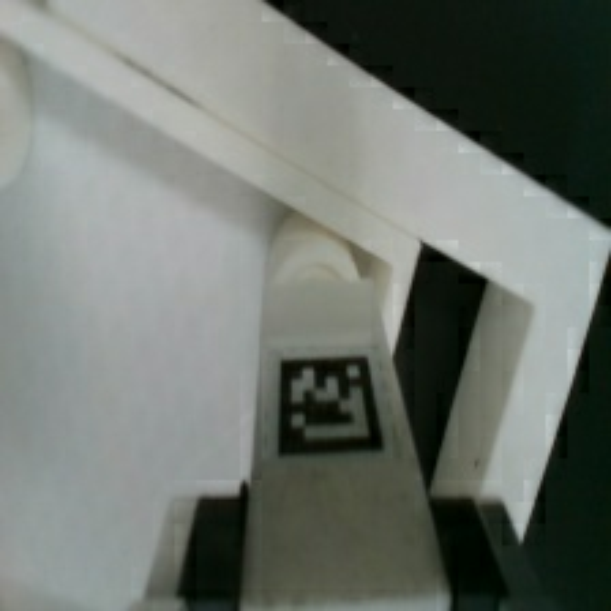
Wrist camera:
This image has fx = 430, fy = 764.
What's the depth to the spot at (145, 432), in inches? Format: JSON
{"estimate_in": 6.6}

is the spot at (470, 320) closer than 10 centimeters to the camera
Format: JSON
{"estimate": false}

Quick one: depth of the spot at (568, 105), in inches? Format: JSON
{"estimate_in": 6.0}

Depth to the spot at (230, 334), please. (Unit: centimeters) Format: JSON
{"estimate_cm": 16.1}

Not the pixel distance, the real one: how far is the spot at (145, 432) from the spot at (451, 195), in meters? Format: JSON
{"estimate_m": 0.122}

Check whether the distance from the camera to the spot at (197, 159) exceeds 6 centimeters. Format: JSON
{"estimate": true}

